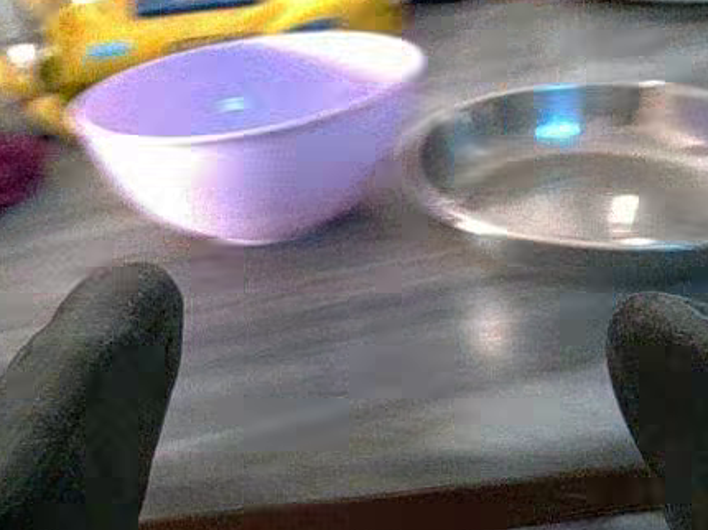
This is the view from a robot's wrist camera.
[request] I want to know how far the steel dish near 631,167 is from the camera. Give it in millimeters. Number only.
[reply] 279
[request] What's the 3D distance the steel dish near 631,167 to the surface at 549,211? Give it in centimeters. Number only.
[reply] 4.8
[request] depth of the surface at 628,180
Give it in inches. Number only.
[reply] 10.7
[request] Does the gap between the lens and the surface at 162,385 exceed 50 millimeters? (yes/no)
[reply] yes
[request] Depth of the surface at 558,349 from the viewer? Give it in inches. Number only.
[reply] 8.1
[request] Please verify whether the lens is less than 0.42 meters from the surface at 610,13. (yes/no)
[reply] no
